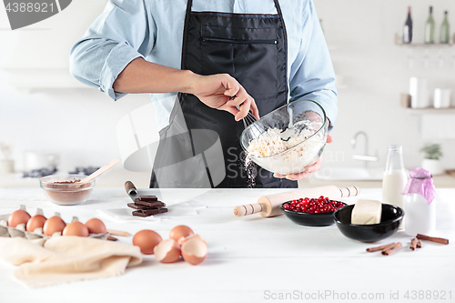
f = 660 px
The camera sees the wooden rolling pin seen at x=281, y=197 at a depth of 1.8 m.
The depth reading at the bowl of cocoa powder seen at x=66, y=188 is 1.8 m.
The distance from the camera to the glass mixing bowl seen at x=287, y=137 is 1.9 m.
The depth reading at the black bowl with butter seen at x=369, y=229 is 1.5 m.
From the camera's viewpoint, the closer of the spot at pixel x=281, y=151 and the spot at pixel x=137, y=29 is the spot at pixel x=281, y=151.
